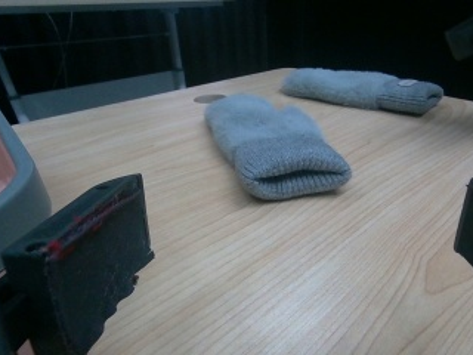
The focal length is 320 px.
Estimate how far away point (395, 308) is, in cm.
15.6
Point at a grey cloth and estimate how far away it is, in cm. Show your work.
Pixel: (370, 90)
Edges: (283, 80), (441, 98)
Size in pixels = sqrt((441 - 283)**2 + (98 - 80)**2) = 159 px
True size ~ 21.7 cm
Depth = focal length * true size / size in pixels = 320 * 21.7 / 159 = 43.7 cm
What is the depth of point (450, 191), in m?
0.248
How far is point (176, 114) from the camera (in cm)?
42.7
